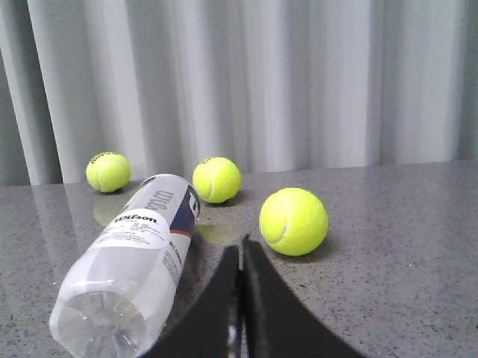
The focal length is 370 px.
The gap between the jaw tips and the tennis ball at (x=294, y=218) is about 230 millimetres.
